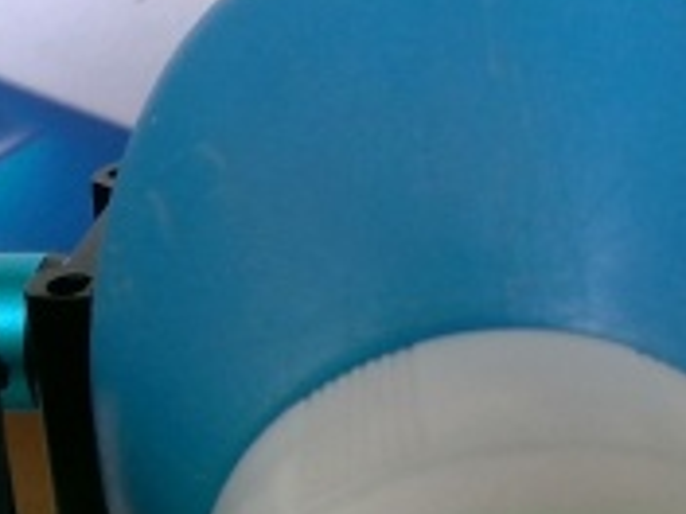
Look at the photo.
Comparing point (255, 371) and point (56, 48), the smaller distance from the camera belongs to point (255, 371).
The z-distance from the camera to point (582, 64) is 8.0 cm.
The distance from the camera to point (185, 414) is 7.9 cm.
